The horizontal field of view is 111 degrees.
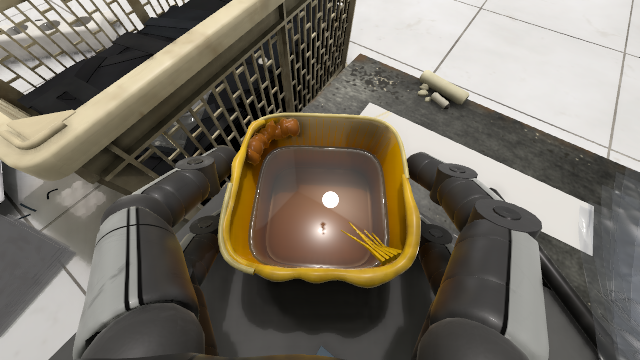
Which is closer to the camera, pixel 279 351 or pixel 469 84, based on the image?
pixel 279 351

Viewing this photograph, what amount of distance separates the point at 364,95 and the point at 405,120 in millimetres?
47

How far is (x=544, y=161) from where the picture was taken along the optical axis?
0.606 ft

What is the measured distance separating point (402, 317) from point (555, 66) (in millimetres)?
614

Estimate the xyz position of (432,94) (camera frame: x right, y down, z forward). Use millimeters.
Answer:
(106, -81, 213)

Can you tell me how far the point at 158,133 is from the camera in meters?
0.16

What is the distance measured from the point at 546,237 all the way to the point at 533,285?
155mm

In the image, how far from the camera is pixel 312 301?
13.6cm

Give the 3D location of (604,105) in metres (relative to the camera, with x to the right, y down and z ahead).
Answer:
(0.509, -0.133, 0.403)

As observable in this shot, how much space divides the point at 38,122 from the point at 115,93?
0.118 ft

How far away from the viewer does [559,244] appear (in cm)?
15.4

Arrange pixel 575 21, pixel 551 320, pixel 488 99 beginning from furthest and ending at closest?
pixel 575 21, pixel 488 99, pixel 551 320

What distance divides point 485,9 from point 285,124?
0.71m

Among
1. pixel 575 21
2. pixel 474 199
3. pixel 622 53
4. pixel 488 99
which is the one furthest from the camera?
pixel 575 21

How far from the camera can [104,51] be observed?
11.66 inches

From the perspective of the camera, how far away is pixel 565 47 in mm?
481

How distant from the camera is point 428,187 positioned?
4.34 inches

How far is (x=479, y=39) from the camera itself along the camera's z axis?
0.49 m

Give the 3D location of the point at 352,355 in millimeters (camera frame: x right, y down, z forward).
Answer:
(18, 97, 124)

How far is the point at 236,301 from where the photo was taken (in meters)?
0.14

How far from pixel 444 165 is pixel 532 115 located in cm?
43.6

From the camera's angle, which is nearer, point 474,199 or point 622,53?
point 474,199

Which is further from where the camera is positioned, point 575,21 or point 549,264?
point 575,21
